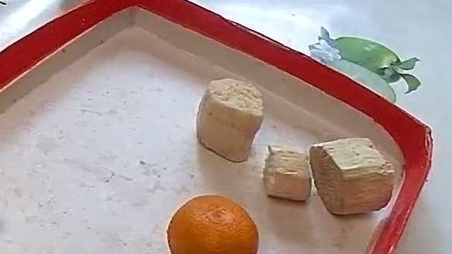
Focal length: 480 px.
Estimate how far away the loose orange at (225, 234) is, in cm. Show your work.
Actual span ≈ 3.4 cm
Opposite edges: (169, 252), (256, 225)
Span in pixels = √((256 − 169)² + (252 − 225)²) = 91 px
Distance = focal length × actual span ÷ span in pixels = 480 × 3.4 ÷ 91 = 17.9 cm
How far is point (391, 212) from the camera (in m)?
0.227
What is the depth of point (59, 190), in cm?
20.8
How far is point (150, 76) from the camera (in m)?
0.265
